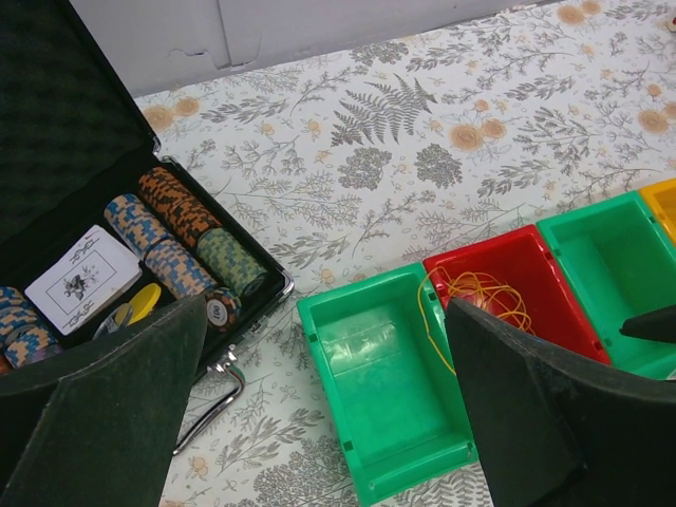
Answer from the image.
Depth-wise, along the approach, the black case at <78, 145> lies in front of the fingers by 25.3 centimetres.
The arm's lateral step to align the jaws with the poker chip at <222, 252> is 10.4 centimetres left.
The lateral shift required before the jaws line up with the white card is 22.9 centimetres left.
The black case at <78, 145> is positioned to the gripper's left.
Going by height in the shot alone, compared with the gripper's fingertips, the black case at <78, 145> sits higher.
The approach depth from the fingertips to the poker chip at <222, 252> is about 17.9 centimetres.
